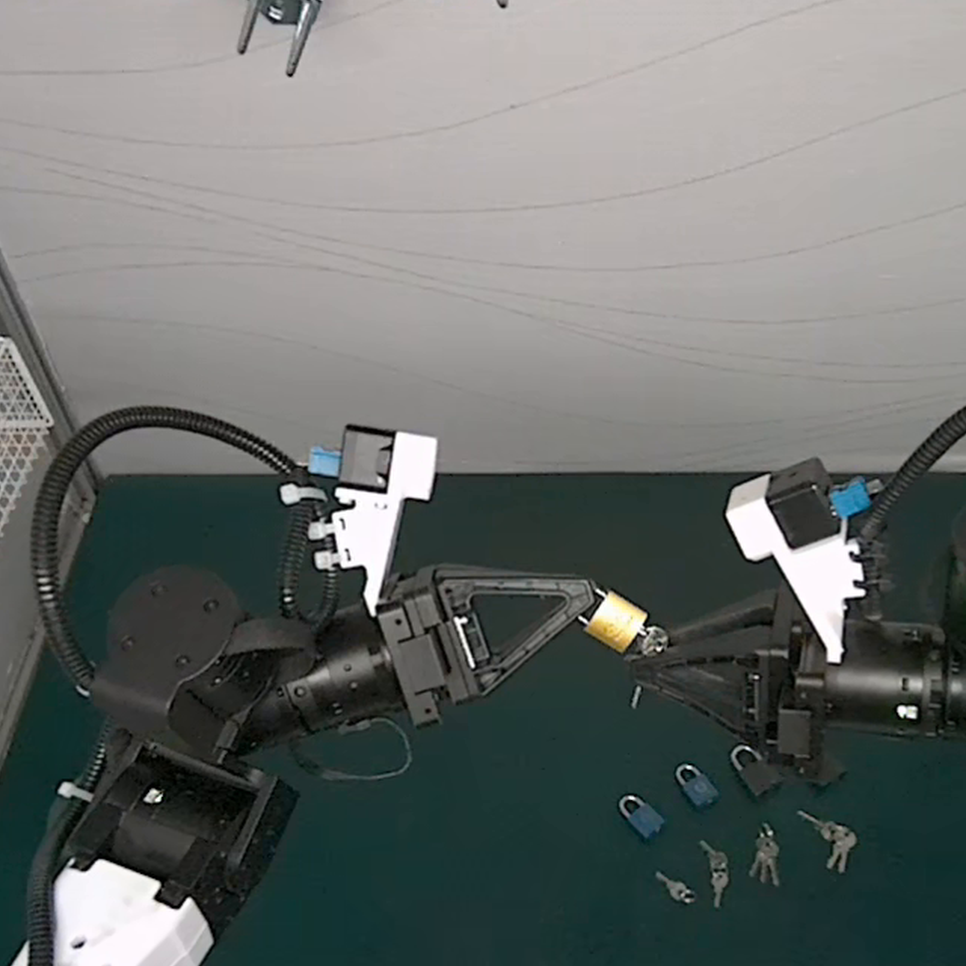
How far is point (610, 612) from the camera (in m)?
0.57
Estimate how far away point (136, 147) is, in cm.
97.1
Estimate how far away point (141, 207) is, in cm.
101.0
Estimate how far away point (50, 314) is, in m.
1.10
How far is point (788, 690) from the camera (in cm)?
52.1
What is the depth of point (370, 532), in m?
0.55
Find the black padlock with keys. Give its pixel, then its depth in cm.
(761, 778), 100.0 cm
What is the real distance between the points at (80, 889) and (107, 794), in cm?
5.7
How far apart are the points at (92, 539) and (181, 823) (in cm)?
78.5
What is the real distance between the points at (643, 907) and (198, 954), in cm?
49.3
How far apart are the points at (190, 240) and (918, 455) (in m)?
0.80
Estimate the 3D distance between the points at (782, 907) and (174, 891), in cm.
58.5
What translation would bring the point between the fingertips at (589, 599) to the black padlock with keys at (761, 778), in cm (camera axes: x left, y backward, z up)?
-16.3, -43.0, -16.9
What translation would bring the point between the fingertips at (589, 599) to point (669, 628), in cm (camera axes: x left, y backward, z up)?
-4.2, -1.0, -1.5
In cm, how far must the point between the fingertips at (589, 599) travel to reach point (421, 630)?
9.6
